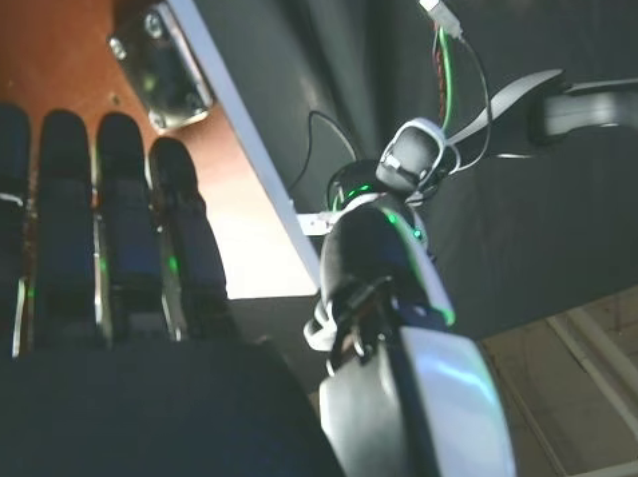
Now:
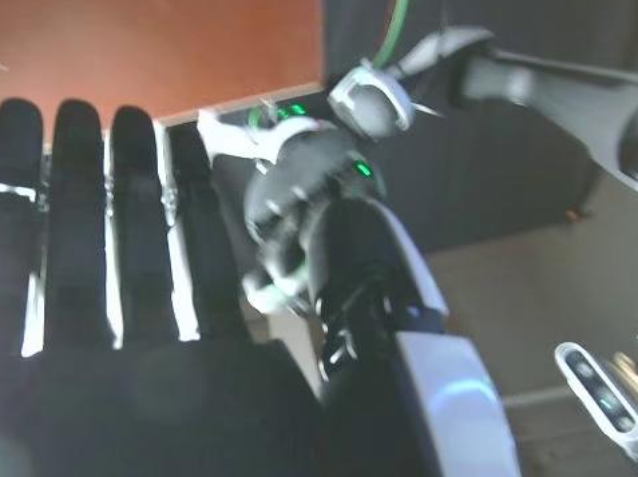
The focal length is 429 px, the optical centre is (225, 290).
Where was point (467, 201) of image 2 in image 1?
[623, 236]
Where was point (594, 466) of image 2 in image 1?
out of view
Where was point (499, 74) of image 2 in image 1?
[579, 106]
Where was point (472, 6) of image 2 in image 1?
[558, 48]
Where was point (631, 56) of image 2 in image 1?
out of view
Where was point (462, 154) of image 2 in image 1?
[598, 188]
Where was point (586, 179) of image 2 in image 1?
out of view
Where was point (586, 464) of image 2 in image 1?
out of view
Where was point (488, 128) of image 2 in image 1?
[622, 156]
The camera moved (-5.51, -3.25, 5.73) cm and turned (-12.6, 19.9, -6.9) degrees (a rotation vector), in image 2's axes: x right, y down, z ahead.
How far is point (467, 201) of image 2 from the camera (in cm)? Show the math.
Same point in image 1: (623, 236)
Lens distortion: too large to triangulate
Depth by eye ≈ 103.9 cm
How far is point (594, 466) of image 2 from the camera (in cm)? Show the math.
Same point in image 1: out of view, so can't triangulate
Depth by eye ≈ 202.5 cm
